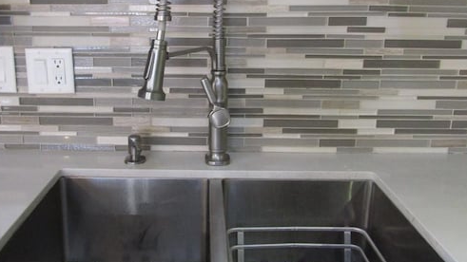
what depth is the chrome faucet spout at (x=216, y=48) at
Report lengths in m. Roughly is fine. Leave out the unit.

1.09

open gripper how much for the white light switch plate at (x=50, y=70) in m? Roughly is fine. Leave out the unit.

0.12

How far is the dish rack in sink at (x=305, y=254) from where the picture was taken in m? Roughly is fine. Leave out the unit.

1.13

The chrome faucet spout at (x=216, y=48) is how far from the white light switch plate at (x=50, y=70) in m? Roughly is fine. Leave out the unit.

0.38

